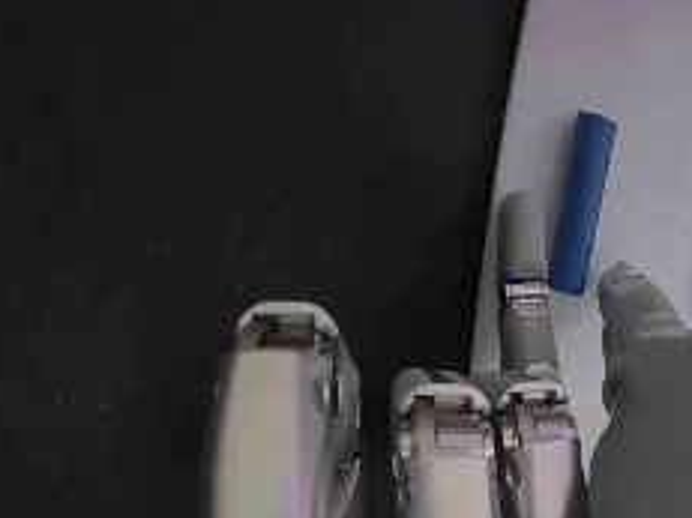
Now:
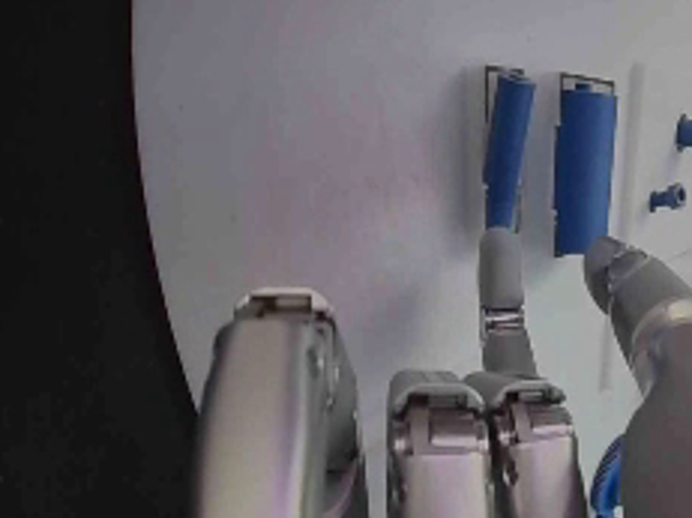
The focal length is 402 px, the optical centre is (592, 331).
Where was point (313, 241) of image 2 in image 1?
[605, 244]
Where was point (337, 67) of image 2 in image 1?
[654, 118]
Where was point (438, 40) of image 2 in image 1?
out of view
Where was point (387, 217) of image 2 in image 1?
[660, 252]
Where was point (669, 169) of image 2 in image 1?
out of view
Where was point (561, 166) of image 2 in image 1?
out of view
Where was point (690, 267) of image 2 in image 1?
out of view
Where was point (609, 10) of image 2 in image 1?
out of view
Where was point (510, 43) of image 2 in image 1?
out of view
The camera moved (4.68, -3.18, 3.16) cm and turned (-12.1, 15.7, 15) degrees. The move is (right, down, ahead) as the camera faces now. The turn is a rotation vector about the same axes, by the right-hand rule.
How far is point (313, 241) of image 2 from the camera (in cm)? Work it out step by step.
Same point in image 1: (605, 244)
Lens distortion: too large to triangulate
Depth ≈ 11.9 cm
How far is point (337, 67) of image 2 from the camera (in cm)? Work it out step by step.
Same point in image 1: (654, 118)
Lens distortion: too large to triangulate
Depth ≈ 10.8 cm
